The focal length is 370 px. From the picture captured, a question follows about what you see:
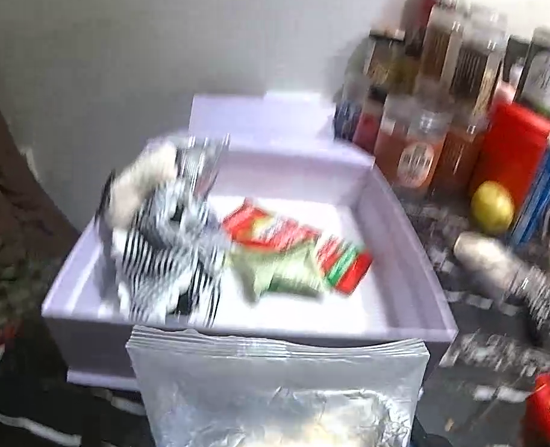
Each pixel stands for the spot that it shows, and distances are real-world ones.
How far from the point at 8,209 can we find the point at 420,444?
830mm

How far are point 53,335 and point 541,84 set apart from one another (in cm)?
53.0

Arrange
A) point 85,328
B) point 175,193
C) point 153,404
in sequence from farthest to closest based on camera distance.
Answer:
point 175,193 → point 85,328 → point 153,404

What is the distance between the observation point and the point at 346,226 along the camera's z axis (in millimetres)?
355

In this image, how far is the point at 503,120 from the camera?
395 mm

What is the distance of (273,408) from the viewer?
8.5 cm

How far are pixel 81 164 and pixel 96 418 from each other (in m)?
0.700

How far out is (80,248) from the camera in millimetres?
208

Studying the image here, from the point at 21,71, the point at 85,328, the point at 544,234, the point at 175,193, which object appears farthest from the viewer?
the point at 21,71

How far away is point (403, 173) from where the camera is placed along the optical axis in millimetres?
425

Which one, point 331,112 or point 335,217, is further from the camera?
point 331,112

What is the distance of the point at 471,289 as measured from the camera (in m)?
0.304

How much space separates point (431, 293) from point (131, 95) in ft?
2.125

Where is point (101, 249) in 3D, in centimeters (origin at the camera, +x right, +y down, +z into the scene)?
(-12.0, 1.4, 23.7)

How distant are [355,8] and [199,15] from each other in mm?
257

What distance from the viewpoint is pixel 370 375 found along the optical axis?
0.093 meters

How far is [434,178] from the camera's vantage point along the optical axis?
47.5 centimetres

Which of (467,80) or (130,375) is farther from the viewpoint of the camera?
(467,80)

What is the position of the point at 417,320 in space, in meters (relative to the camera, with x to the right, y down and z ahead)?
(0.092, 0.059, 0.219)

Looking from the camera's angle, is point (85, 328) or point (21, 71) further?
point (21, 71)

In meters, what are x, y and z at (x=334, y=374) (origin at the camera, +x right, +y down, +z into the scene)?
(0.016, 0.040, 0.093)

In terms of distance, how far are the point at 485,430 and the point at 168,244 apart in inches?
9.14

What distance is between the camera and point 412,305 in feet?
0.758
